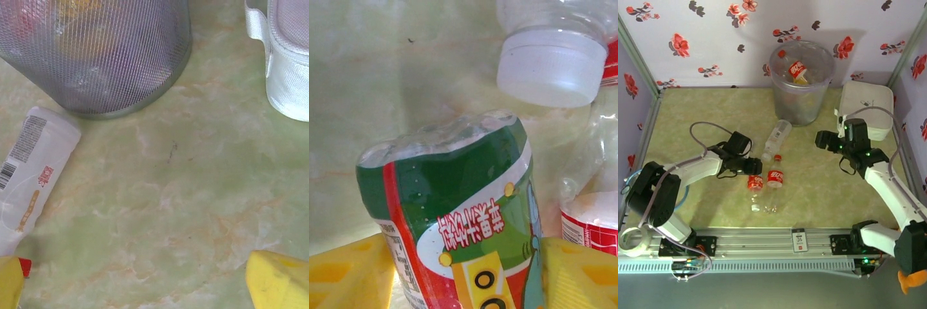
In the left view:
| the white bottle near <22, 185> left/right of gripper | left |
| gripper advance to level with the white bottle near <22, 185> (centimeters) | 17.5 |
